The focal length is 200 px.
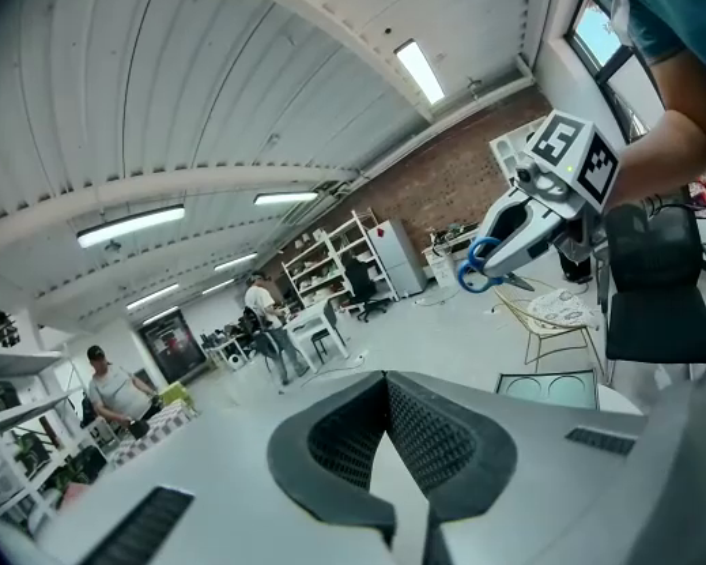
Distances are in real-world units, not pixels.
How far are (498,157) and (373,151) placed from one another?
2.475m

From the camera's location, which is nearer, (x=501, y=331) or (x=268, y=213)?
(x=501, y=331)

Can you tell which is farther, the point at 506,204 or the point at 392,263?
the point at 392,263

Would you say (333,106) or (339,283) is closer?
(333,106)

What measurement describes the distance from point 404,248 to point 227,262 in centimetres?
476.0

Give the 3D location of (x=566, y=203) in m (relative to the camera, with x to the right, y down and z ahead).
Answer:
(0.207, -0.076, 0.128)

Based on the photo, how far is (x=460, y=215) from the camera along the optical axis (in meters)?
3.615

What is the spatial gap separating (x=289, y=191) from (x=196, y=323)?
5.229 metres

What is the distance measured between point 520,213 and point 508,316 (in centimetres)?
227.0

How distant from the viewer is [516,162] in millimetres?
2467

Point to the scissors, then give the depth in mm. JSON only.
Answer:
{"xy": [478, 263], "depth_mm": 213}

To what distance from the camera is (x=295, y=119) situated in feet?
6.922

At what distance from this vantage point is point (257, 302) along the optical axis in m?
3.034

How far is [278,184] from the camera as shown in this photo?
3404 mm

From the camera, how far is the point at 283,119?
6.629ft

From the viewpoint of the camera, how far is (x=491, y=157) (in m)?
2.850

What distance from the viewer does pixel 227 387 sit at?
4.321 m

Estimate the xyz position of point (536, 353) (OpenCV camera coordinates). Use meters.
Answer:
(1.430, 0.594, 1.208)

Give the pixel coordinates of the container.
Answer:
(566,388)
